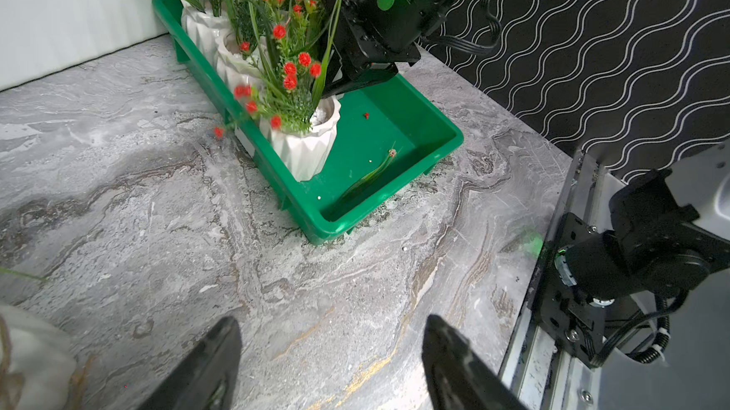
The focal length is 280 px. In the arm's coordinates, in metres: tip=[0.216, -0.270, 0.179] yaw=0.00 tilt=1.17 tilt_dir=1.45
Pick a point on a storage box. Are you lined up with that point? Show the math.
Storage box: pixel (377, 204)
Where the gripper would land if it went straight down: (277, 384)
Offset right in the image: about 0.071 m
Offset up in the image: about 0.129 m
Image right, in the arm's axes = (cos(yaw), sin(yaw)) = (cos(0.00), sin(0.00)) = (1.000, 0.000)
Image up, in the arm's axes = (-sin(yaw), cos(yaw)) = (0.000, 1.000)
Move = offset right * image right + offset up * image up = 0.071 * (1.000, 0.000) + 0.129 * (0.000, 1.000) = (0.071, 0.129) m
Goal = tip + move = (0.216, -0.270) + (0.071, 0.129) = (0.287, -0.141) m
Length of the move = sqrt(0.071^2 + 0.129^2) = 0.147 m
Lined up (within 0.02 m)? 0.147 >= 0.02, so no
